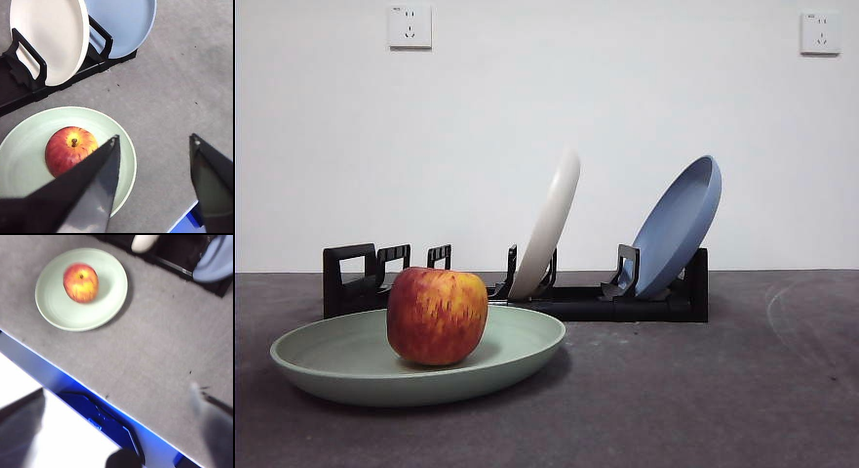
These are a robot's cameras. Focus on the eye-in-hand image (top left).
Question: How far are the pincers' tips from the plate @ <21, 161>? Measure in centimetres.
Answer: ~35.3 centimetres

